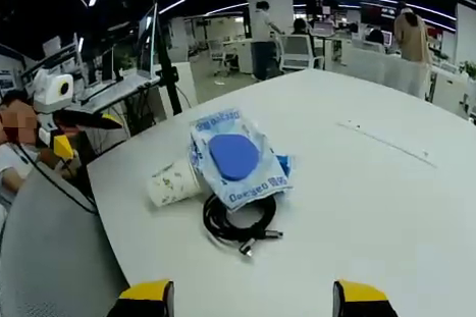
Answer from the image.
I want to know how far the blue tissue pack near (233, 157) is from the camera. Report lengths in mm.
about 351 mm
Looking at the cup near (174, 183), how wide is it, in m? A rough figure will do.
about 0.06 m
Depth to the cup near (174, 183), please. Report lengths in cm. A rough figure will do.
about 32 cm
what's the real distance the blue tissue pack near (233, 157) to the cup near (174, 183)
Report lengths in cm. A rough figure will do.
about 10 cm
